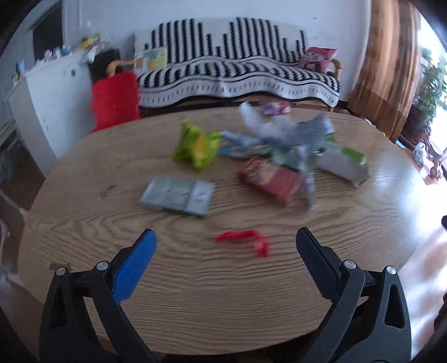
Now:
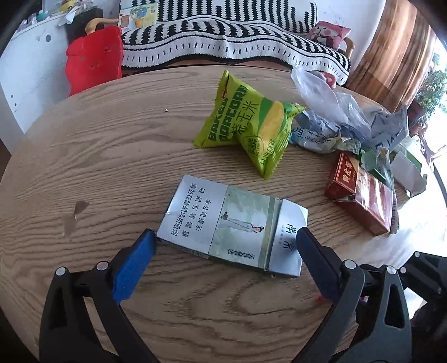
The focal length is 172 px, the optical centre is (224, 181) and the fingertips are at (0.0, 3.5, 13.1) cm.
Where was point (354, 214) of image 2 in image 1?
[258, 191]
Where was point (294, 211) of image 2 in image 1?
[205, 185]
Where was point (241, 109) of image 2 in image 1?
[186, 139]
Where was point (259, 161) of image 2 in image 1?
[196, 164]
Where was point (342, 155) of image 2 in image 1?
[255, 156]
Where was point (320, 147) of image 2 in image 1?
[243, 154]
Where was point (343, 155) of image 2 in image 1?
[256, 156]
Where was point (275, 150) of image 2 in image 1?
[207, 158]
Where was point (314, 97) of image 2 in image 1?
[253, 123]
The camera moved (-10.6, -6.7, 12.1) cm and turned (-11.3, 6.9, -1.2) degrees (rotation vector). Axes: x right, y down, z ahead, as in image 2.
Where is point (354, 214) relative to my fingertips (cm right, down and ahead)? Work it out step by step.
Match in image 1: (258, 191)
Lens distortion: too large to triangulate
Depth ≈ 13.2 cm
Right of the camera ≈ 12.8 cm
Down from the camera ≈ 3.3 cm
From the fingertips = (right, down, depth) - fingertips = (12.8, 3.3, 13.2) - (0.0, 3.5, 13.1) = (12.8, -0.2, 0.1) cm
Would the fingertips close on that exact spot? no
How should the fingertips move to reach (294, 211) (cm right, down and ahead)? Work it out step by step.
Match in image 1: (205, 185)
Lens distortion: small
Without the rotation = (205, 185) rotated by (11.3, -6.9, 1.2) degrees = (183, 150)
Shift in x = 183 - 294 = -111 px
Pixels from centre = 183 - 224 = -41 px
Depth = (focal length · move right - pixels from centre · move ahead) / shift = (172 · (-10.6) - (-41) · 12.1) / (-111) = (-1823.2 - (-496.1)) / (-111) = -1327.1 / (-111) = 12.0 cm
Right of the camera ≈ 5.2 cm
Down from the camera ≈ 2.2 cm
From the fingertips = (right, down, depth) - fingertips = (5.2, 2.2, 12.0) - (0.0, 3.5, 13.1) = (5.2, -1.3, -1.1) cm
Would the fingertips close on that exact spot? no
